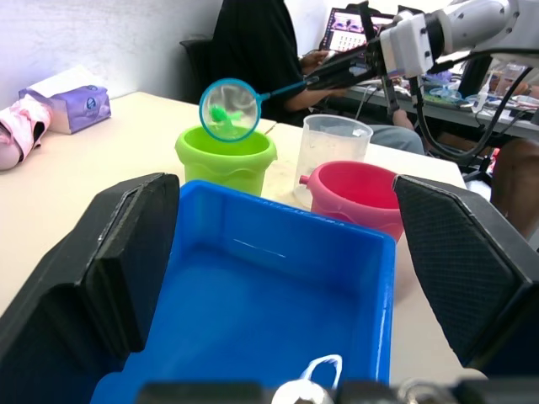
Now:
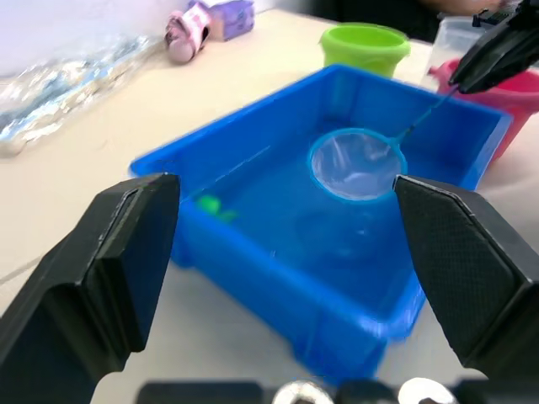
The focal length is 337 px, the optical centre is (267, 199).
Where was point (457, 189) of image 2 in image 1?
on the gripper
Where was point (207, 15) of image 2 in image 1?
[45, 107]
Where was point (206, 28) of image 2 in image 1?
[41, 123]
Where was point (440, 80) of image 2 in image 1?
[313, 192]
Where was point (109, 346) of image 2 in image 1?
on the gripper
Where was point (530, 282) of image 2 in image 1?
on the gripper
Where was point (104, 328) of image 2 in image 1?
on the gripper
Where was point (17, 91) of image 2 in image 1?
out of view
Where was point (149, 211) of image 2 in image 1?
on the gripper
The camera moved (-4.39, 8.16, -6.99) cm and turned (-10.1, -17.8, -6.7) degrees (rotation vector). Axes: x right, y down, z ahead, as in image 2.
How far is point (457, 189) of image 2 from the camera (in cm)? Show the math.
Same point in image 1: it moves with the camera, so can't triangulate
Depth by eye ≈ 7.6 cm
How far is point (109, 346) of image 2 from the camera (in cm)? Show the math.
Same point in image 1: it moves with the camera, so can't triangulate
Depth by eye ≈ 6.3 cm
